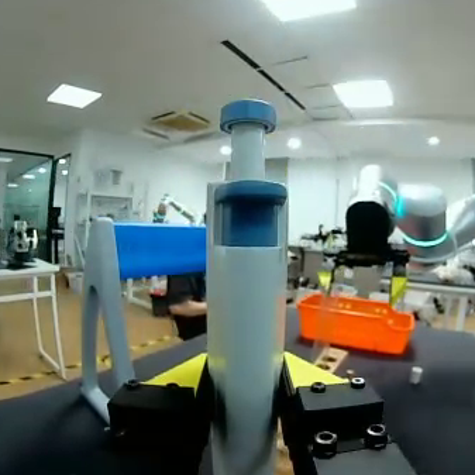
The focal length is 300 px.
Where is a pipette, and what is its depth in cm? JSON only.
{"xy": [245, 343], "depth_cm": 8.0}
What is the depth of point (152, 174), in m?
5.34
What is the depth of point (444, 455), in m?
0.24
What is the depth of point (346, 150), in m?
4.97
